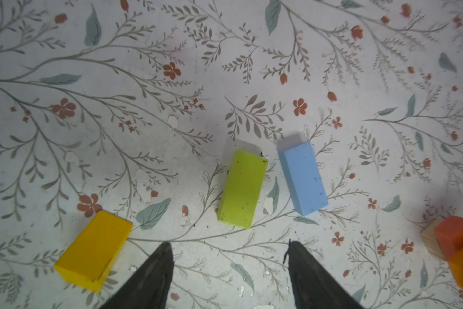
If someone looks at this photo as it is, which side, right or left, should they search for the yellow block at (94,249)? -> left
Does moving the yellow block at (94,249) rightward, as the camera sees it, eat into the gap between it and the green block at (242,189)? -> yes
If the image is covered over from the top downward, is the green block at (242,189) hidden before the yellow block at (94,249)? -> yes
